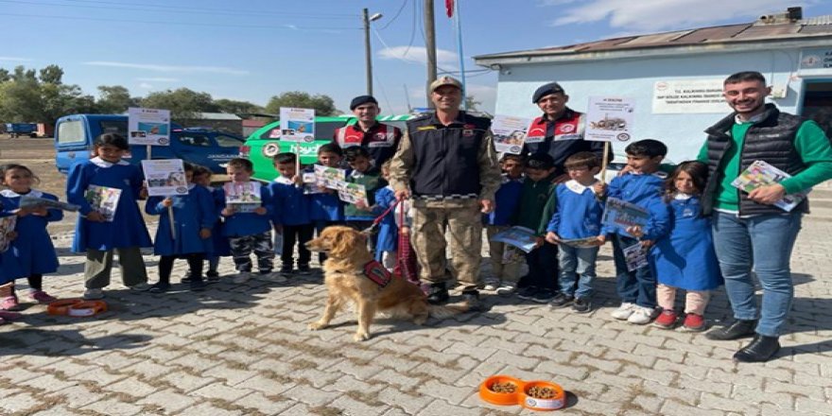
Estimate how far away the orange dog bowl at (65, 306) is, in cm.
471.9
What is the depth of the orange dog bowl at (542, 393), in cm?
308.2
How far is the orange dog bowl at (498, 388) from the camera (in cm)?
314.7
